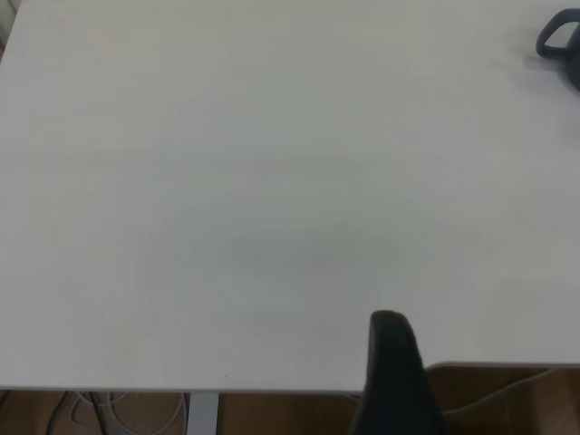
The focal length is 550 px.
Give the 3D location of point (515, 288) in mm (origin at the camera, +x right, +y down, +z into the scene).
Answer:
(188, 55, 480)

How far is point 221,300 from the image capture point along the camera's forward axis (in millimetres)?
479

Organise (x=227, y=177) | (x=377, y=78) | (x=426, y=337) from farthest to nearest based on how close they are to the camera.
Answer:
(x=377, y=78)
(x=227, y=177)
(x=426, y=337)

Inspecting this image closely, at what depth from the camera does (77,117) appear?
0.566 meters

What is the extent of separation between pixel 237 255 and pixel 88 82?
0.256 m

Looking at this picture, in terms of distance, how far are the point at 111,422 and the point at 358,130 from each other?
99.4 cm

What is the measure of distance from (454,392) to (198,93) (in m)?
0.980

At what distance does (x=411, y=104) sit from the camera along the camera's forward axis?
56.8 cm

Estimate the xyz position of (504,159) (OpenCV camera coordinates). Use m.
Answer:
(0.200, -0.063, 0.538)

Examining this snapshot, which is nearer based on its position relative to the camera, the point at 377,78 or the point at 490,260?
the point at 490,260

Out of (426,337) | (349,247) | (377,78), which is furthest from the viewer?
(377,78)

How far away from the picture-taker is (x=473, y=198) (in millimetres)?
519

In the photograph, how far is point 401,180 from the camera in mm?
529

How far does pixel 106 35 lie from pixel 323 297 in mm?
380

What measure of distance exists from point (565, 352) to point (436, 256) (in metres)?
0.382

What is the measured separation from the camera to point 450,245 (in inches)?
19.63

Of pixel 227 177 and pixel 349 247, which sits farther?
pixel 227 177

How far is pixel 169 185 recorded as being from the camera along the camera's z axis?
53.0cm

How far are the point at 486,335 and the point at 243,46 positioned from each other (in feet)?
1.260

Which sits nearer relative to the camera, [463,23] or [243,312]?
[243,312]

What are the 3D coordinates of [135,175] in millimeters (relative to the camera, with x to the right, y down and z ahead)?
(-154, -47, 535)

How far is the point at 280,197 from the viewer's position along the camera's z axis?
1.716ft

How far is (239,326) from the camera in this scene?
1.538 feet
